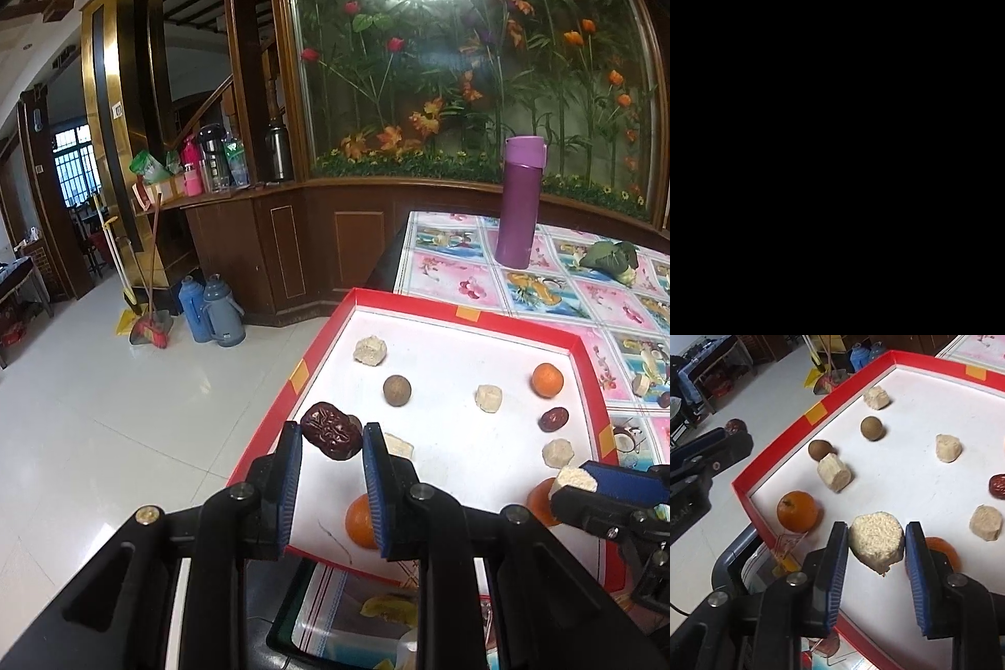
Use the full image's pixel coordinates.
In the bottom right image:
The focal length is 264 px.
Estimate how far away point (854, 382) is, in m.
0.31
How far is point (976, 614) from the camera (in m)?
0.06
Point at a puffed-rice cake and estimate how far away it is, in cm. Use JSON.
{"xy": [877, 542], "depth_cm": 11.5}
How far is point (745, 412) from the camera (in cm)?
251.1
